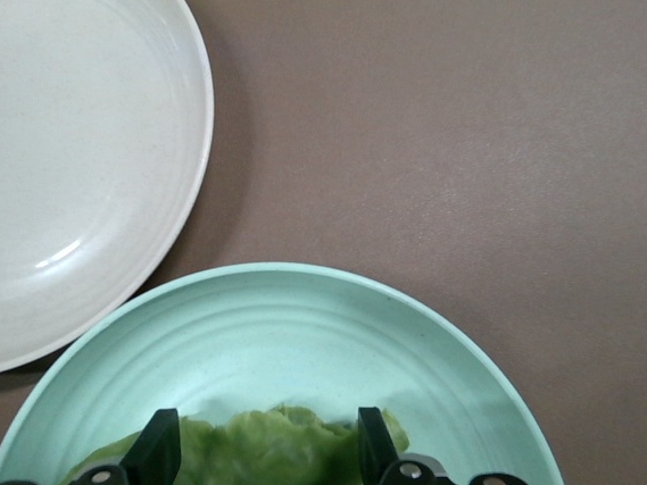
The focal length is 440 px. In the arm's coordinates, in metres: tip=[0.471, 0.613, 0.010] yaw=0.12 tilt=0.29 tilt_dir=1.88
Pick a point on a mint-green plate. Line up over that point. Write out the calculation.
Mint-green plate: pixel (273, 331)
Where the gripper would land: (268, 423)
Gap right in the picture ≈ 0.003 m
Gap up in the picture ≈ 0.034 m
Picture right, in the arm's axes = (cos(yaw), sin(yaw)) = (cos(0.12), sin(0.12)) = (0.993, 0.120)
Picture up, in the arm's axes = (-sin(yaw), cos(yaw)) = (-0.120, 0.993)
Move = gap right · picture right + gap up · picture up = 0.003 · (0.993, 0.120) + 0.034 · (-0.120, 0.993) = (-0.001, 0.034) m
Target = tip + move = (0.471, 0.613) + (-0.001, 0.034) = (0.470, 0.647) m
Length of the move = √((-0.001)² + 0.034²) = 0.034 m
Lined up already (within 0.02 m)? 0.034 ≥ 0.02, so no
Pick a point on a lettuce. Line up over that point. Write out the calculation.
Lettuce: pixel (255, 471)
Where the gripper would land: (268, 423)
Gap right in the picture ≈ -0.003 m
Gap up in the picture ≈ -0.013 m
Picture right, in the arm's axes = (cos(yaw), sin(yaw)) = (cos(0.12), sin(0.12)) = (0.993, 0.120)
Picture up, in the arm's axes = (-sin(yaw), cos(yaw)) = (-0.120, 0.993)
Move = gap right · picture right + gap up · picture up = -0.003 · (0.993, 0.120) + (-0.013) · (-0.120, 0.993) = (-0.001, -0.013) m
Target = tip + move = (0.471, 0.613) + (-0.001, -0.013) = (0.470, 0.600) m
Length of the move = √((-0.001)² + (-0.013)²) = 0.013 m
Lined up already (within 0.02 m)? 0.013 < 0.02, so yes
